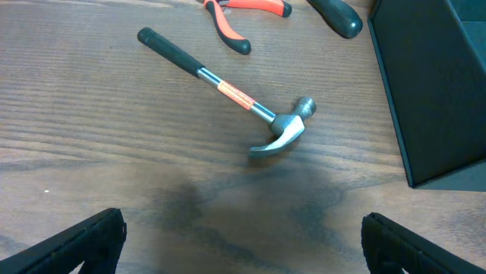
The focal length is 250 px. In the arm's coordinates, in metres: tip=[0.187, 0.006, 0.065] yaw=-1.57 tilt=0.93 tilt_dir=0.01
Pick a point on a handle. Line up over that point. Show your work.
Handle: pixel (149, 37)
Where the gripper would land: (244, 241)
Gap right in the image ≈ -0.093 m
Gap up in the image ≈ 0.178 m
Image right, in the arm's axes = (cos(yaw), sin(yaw)) = (cos(-1.57), sin(-1.57)) = (0.001, -1.000)
Image up, in the arm's axes = (-sin(yaw), cos(yaw)) = (1.000, 0.001)
Move = gap right × image right + gap up × image up = -0.093 × (0.001, -1.000) + 0.178 × (1.000, 0.001) = (0.178, 0.093) m
Goal = tip + move = (0.187, 0.006) + (0.178, 0.093) = (0.365, 0.099) m
Distance to move = √(0.178² + 0.093²) = 0.201 m
Lined up before the move (within 0.02 m)? 0.201 ≥ 0.02, so no
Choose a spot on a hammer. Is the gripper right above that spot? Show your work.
Hammer: pixel (285, 124)
Where the gripper would land: (244, 241)
Gap right in the image ≈ 0.030 m
Gap up in the image ≈ 0.079 m
Image right, in the arm's axes = (cos(yaw), sin(yaw)) = (cos(-1.57), sin(-1.57)) = (0.001, -1.000)
Image up, in the arm's axes = (-sin(yaw), cos(yaw)) = (1.000, 0.001)
Move = gap right × image right + gap up × image up = 0.030 × (0.001, -1.000) + 0.079 × (1.000, 0.001) = (0.079, -0.030) m
Goal = tip + move = (0.187, 0.006) + (0.079, -0.030) = (0.266, -0.024) m
Distance to move = √(0.079² + (-0.030)²) = 0.085 m
Lined up (within 0.02 m)? 0.085 ≥ 0.02, so no
